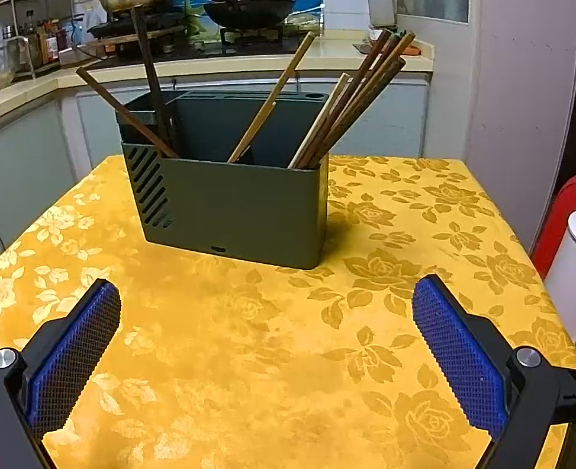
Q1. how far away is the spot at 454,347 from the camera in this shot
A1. 0.087 m.

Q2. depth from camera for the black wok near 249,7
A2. 0.961 m.

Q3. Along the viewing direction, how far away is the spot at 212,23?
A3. 1.339 m.

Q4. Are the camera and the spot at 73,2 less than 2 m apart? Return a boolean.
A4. True

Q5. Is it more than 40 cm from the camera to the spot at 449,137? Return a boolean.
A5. True

